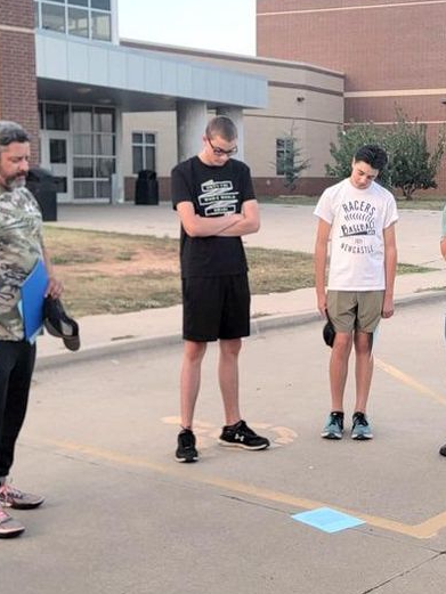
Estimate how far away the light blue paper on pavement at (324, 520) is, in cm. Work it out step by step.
Endpoints: (293, 514), (364, 523)
Real size ≈ 36.0 cm
Apparent size = √((364 - 293)² + (523 - 514)²) = 72 px
Focal length ≈ 1060 px
Distance = focal length · real size / apparent size = 1060 · 36.0 / 72 = 530.0 cm
